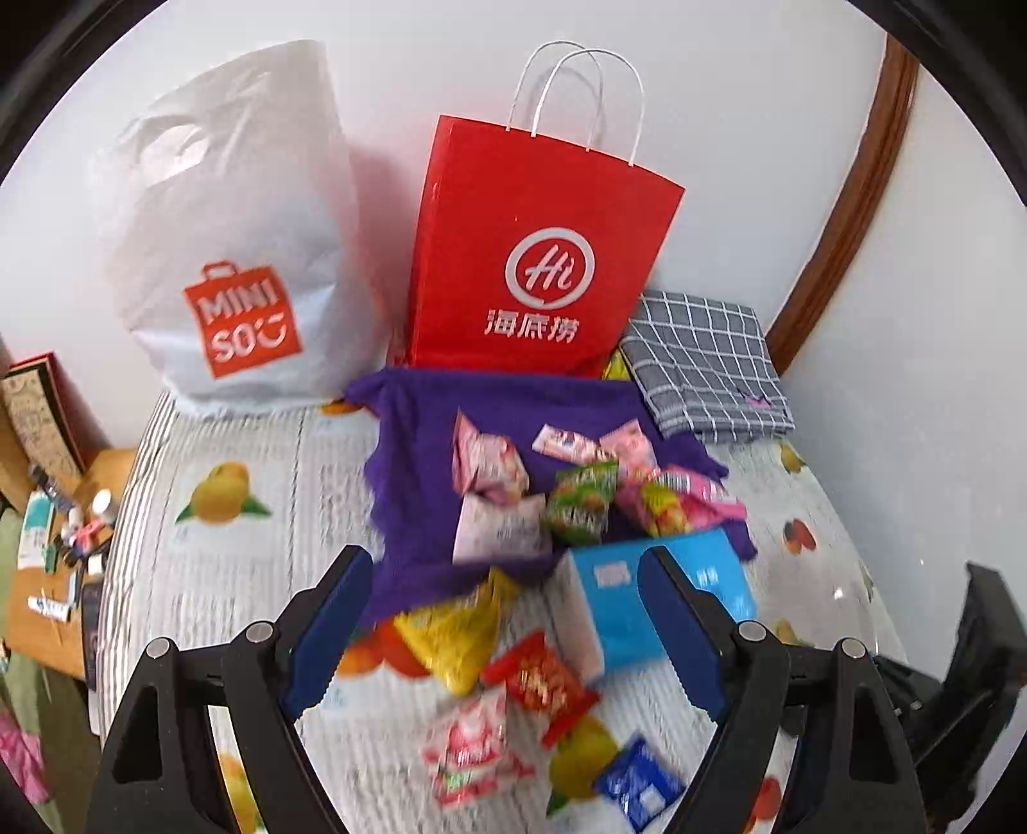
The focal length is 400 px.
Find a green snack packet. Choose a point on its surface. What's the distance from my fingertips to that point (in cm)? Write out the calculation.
Where the fingertips would meet: pixel (506, 547), depth ~ 13.1 cm
Green snack packet: pixel (576, 514), depth ~ 30.1 cm
Ahead = object depth - fingertip depth = 30.1 - 13.1 = 17.0 cm
Right of the fingertips ~ 5.4 cm
Down from the fingertips ~ 1.9 cm
Total distance = sqrt(ahead**2 + right**2 + down**2) = sqrt(17.0**2 + 5.4**2 + 1.9**2) = 17.9 cm
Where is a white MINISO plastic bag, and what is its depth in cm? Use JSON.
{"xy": [226, 201], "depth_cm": 16.5}
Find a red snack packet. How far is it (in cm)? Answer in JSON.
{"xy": [536, 675], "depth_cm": 22.5}
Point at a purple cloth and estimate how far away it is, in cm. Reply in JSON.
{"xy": [408, 473], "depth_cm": 31.3}
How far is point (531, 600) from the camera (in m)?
0.282
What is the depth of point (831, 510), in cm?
45.2
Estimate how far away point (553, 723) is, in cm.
20.7
